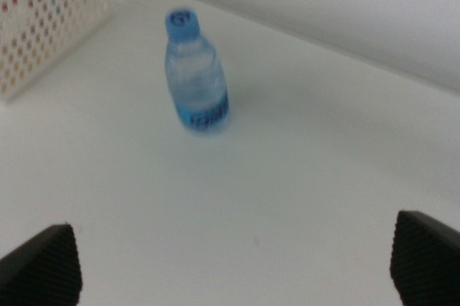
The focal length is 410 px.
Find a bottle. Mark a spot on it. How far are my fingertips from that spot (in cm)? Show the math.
Where the fingertips would meet: at (239, 261), depth ≈ 11.9 cm
Bottle: at (195, 76), depth ≈ 41.6 cm
Forward = object depth - fingertip depth = 41.6 - 11.9 = 29.7 cm
Right of the fingertips ≈ -2.6 cm
Down from the fingertips ≈ -10.9 cm
Distance = √(forward² + right² + down²) = √(29.7² + (-2.6)² + (-10.9)²) = 31.7 cm
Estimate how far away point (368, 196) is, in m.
0.436
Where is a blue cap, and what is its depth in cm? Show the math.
Position in the image: (183, 30)
Edge pixels: (178, 8), (186, 41)
Apparent size = √((186 - 178)² + (41 - 8)²) = 34 px
True size ≈ 3.0 cm
Depth = focal length × true size / apparent size = 410 × 3.0 / 34 = 36.2 cm
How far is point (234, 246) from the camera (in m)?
0.414
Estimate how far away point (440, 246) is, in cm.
9.5
